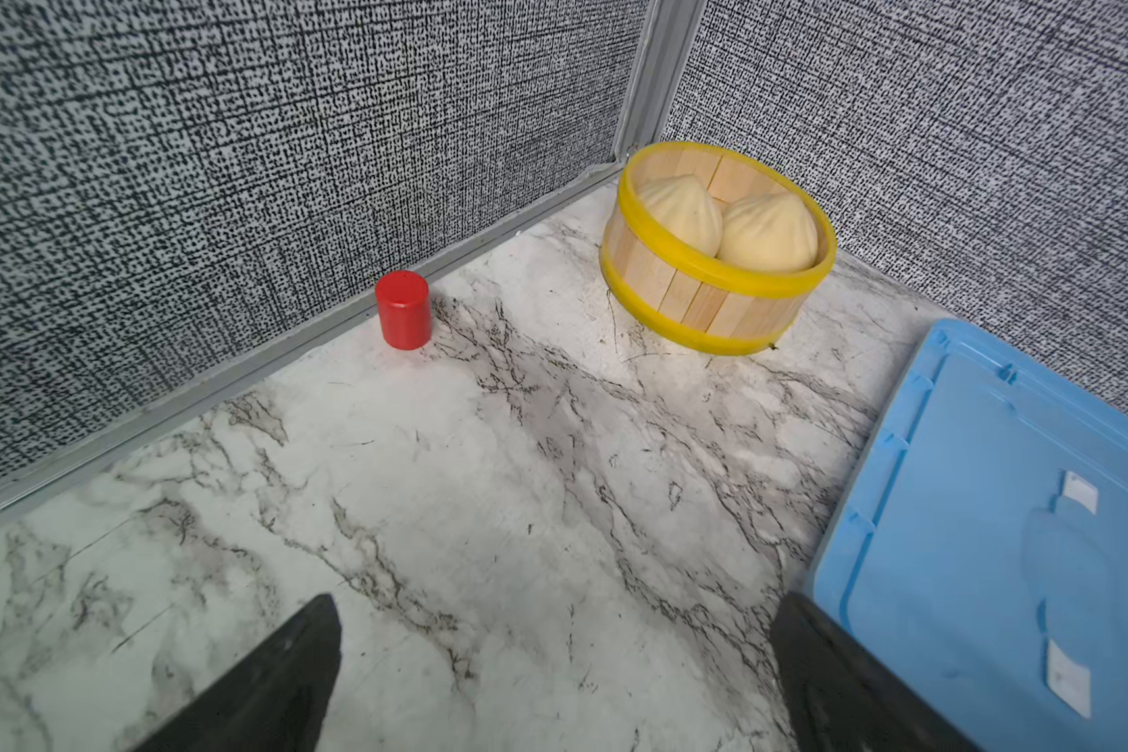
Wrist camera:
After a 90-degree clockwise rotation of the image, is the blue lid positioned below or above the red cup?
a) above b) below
b)
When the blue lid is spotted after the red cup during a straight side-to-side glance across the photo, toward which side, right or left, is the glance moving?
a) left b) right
b)
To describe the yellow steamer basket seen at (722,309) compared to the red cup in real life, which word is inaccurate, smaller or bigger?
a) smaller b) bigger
a)
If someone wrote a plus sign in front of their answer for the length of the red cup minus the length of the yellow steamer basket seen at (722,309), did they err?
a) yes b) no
a)
